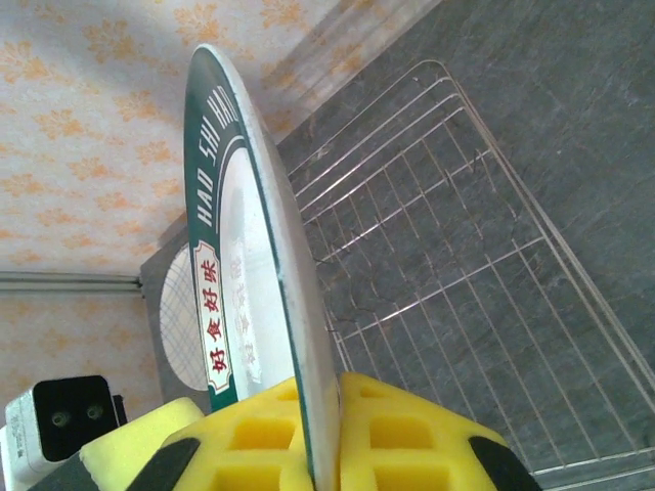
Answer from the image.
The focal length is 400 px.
Q: I need to know if the spot at pixel (165, 85) is closer than 65cm to the camera. Reply YES or NO.
A: YES
Q: Find which of the spot at pixel (358, 167) and the spot at pixel (322, 438) lies farther from the camera.
A: The spot at pixel (358, 167) sits farther back.
Q: Could you check if the spot at pixel (257, 219) is closer to the camera than 7cm? Reply YES or NO.
A: NO
Q: Guess how far the spot at pixel (344, 397) is from the lens.
A: About 7.7cm.
Q: Give the 3D distance separating the spot at pixel (165, 85) and the spot at pixel (426, 173).
A: It's about 34.0cm.
